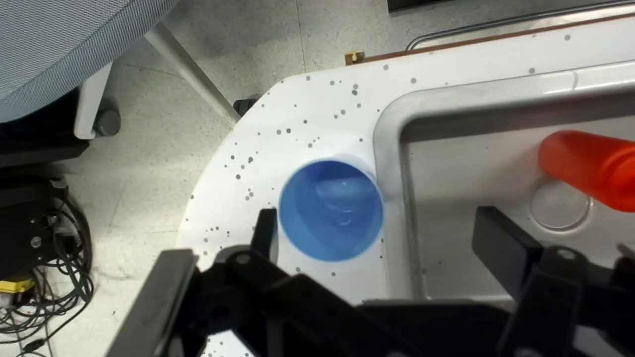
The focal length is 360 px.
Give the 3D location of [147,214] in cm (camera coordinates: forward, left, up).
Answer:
(93.4, 43.4, -9.2)

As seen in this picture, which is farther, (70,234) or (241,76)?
(70,234)

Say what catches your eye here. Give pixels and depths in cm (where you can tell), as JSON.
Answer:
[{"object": "grey chair", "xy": [65, 49], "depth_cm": 37.3}, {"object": "light-blue cup", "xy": [332, 213]}, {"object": "grey sink", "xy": [461, 253], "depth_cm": 28.5}, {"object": "red bottle", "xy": [585, 163], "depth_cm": 19.9}]

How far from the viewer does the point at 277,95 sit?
23.4 centimetres

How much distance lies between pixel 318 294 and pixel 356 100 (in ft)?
0.516

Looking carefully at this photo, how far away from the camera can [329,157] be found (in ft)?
0.764

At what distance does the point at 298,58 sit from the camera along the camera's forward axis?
0.783m

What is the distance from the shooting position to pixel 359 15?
0.743m

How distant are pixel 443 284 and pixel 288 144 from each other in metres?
0.168

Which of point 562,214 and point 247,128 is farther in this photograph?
point 562,214

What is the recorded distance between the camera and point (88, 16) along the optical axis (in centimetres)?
36.1

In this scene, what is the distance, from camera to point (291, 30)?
779 millimetres

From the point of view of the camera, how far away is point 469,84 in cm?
20.7

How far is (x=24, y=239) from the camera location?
2.844 feet

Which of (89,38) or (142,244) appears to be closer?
(89,38)

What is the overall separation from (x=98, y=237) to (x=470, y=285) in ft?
3.271

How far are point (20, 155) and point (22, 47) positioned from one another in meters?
0.523

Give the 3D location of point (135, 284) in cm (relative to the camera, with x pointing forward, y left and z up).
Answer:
(97.8, 48.7, -28.4)
